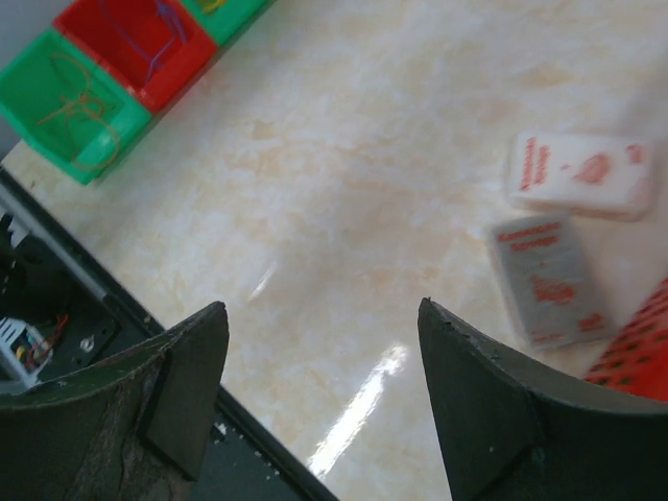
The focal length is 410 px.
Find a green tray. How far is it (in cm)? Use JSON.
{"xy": [49, 77], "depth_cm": 52.6}
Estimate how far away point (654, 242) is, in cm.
35.0
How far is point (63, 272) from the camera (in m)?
0.476
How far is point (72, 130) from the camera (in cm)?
54.4
